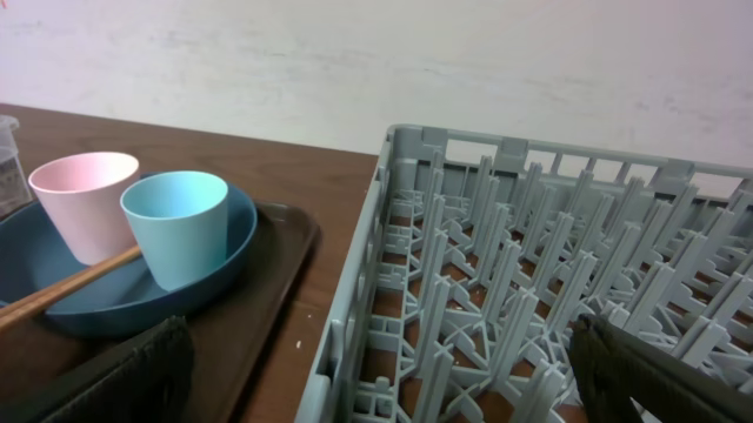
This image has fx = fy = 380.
To slide the pink cup away from the centre of the photo, which side of it should I push, left or right? Right
Suppose the lens faces south horizontally: is the pink cup more to the west or east of the image centre? East
Suppose the picture is rotated 270 degrees counterclockwise. Is the brown tray seen at column 231, row 327 then in the top or bottom half? Top
